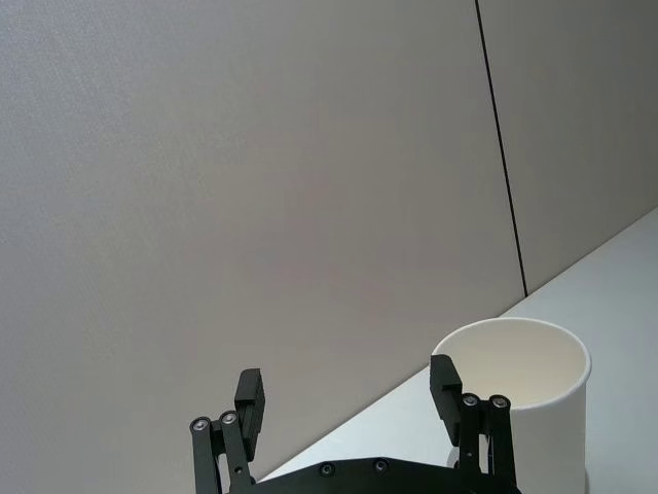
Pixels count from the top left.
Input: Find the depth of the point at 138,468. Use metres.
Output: roughly 0.31 m
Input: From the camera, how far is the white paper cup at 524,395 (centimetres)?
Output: roughly 27 cm
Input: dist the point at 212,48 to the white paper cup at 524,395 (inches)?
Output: roughly 13 in
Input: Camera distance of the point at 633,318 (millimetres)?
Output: roughly 415 mm
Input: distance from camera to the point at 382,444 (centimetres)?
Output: roughly 36 cm
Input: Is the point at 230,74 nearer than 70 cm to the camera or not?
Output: yes
